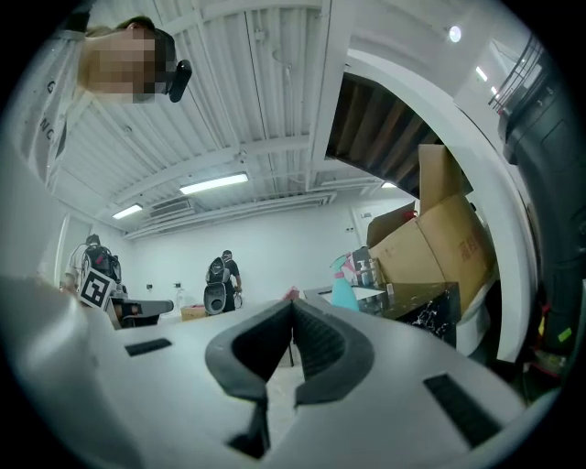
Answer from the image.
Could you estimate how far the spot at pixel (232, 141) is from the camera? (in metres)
Approximately 1.652 metres.
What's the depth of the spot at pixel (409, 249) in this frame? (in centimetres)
Maybe 50.0 centimetres.
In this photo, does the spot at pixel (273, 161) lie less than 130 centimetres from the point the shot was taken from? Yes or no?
No
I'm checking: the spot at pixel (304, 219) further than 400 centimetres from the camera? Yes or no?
No
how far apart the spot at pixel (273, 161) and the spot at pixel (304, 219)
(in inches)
I'd say 54.8 inches.
